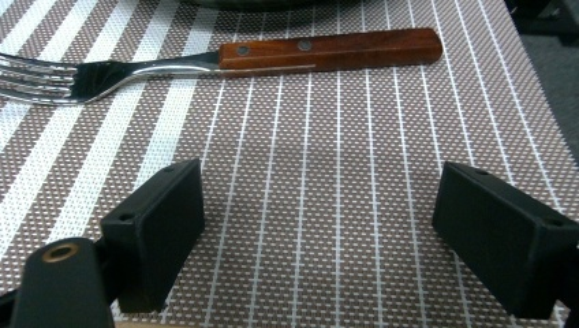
The width of the wooden handle seen at <404, 47> is 1.5 centimeters.
Lengthwise, the wooden handle seen at <404, 47> comes in at around 9.8 centimeters.
From the lens, the placemat seen at <322, 146> is about 11.6 centimeters away.
